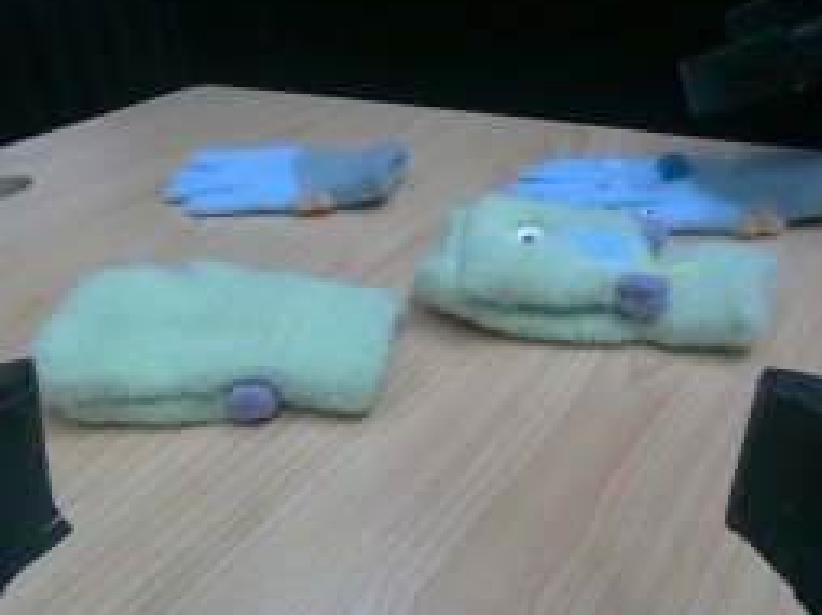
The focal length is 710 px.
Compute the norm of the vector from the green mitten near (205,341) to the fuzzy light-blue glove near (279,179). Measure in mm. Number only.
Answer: 178
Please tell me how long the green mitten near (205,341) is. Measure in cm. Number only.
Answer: 11.0
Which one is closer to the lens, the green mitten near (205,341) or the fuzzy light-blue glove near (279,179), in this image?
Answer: green mitten
